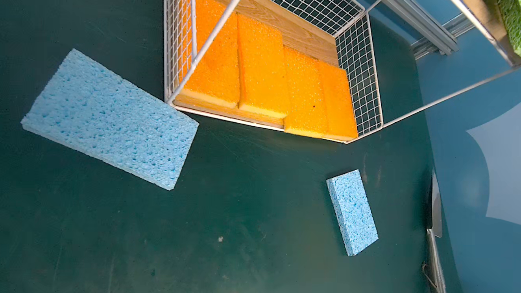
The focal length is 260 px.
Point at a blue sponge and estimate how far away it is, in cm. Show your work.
Position in the image: (93, 112)
Edges: (96, 157), (128, 81)
Apparent span = √((128 − 96)² + (157 − 81)²) = 82 px
Real span ≈ 7.2 cm
Depth = focal length × real span ÷ apparent span = 260 × 7.2 ÷ 82 = 22.8 cm
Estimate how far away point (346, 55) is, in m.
0.47
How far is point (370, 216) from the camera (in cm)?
45.0
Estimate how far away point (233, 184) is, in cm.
31.4
